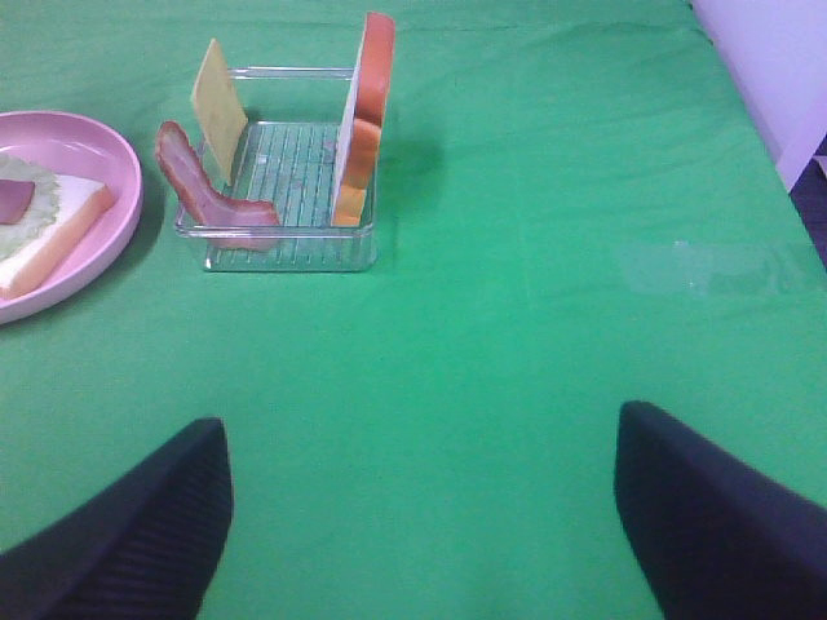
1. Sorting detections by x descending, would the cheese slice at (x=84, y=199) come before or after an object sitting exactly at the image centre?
After
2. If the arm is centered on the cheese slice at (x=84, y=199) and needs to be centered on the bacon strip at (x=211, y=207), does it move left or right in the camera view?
Right
